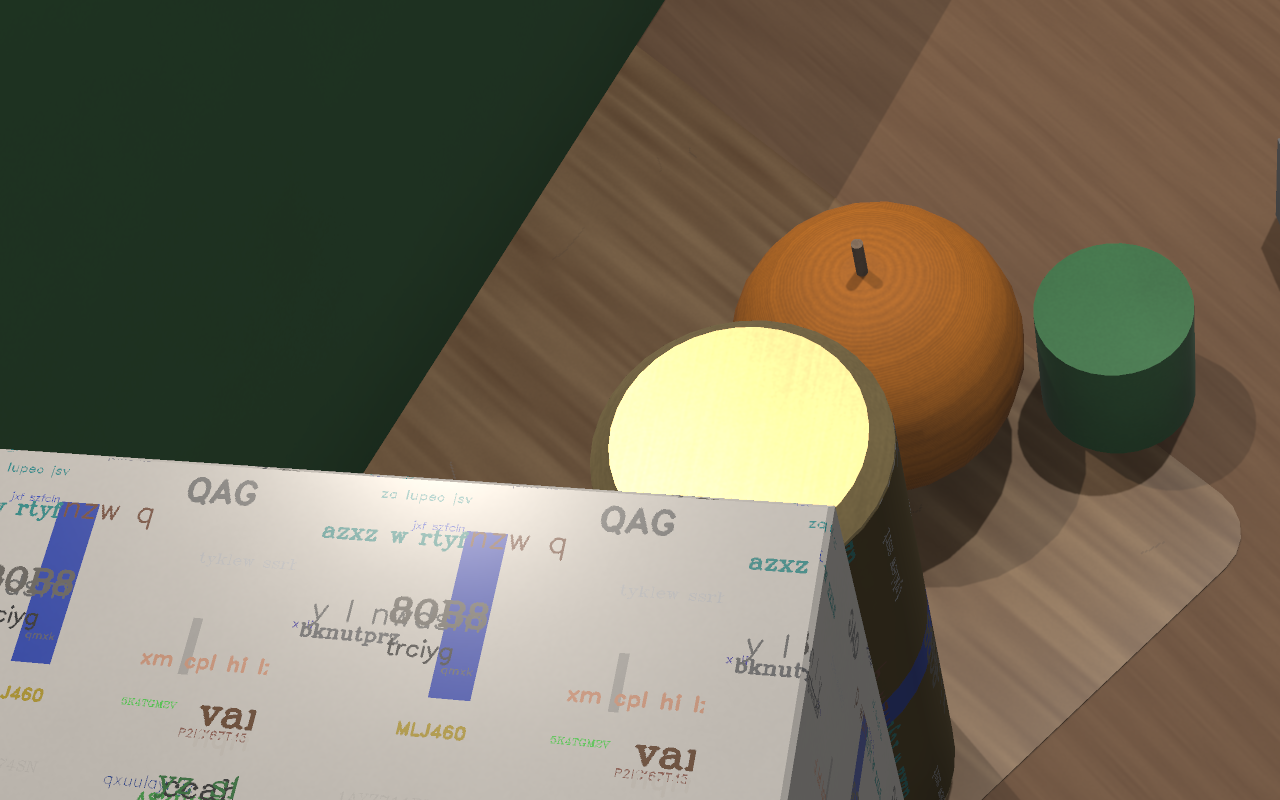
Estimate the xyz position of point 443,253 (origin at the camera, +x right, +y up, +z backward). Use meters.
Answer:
(-0.045, 0.034, -0.651)

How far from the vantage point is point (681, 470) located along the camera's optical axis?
1.570 feet

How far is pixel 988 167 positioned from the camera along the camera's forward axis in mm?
667

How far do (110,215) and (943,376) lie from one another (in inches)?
6.81

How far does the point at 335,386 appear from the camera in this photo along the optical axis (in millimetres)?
626

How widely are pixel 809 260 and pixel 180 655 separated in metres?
0.236

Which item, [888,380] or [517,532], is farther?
[888,380]

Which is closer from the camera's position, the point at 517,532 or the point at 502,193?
the point at 517,532

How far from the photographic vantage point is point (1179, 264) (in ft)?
2.110

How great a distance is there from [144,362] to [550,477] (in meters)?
0.119

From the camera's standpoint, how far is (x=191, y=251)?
0.557m

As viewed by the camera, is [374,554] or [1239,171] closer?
[374,554]

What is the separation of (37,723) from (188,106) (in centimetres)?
18.5

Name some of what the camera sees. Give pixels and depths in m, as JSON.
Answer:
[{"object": "cylinder", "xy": [1116, 347], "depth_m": 0.596}]

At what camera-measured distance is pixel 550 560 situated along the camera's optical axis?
0.385 metres

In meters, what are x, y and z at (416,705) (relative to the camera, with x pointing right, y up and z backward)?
(-0.030, -0.041, -0.376)

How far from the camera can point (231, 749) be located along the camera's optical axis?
37.8cm

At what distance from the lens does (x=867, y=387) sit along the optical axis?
0.483m
